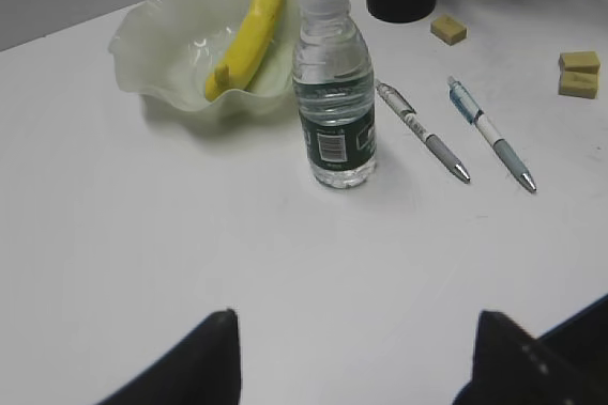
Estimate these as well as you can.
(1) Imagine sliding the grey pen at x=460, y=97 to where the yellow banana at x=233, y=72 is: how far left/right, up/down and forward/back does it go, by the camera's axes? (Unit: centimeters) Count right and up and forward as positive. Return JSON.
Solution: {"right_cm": -20.8, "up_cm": 2.4, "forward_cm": 0.2}
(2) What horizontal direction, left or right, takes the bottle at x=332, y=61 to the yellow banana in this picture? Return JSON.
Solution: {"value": "left"}
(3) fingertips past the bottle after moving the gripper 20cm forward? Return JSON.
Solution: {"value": false}
